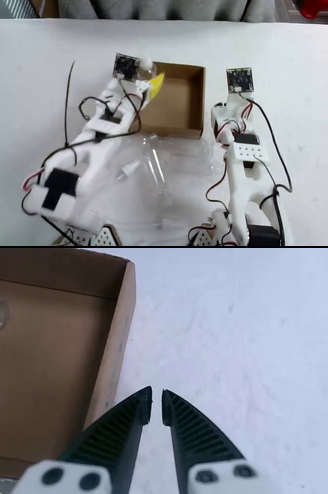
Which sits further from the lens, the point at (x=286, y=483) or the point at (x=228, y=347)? the point at (x=228, y=347)
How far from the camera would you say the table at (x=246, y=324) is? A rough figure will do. roughly 243 mm
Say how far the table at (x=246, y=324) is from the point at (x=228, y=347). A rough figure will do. roughly 35 mm
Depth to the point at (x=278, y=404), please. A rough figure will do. roughly 211 mm
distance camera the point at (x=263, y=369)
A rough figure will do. roughly 224 mm
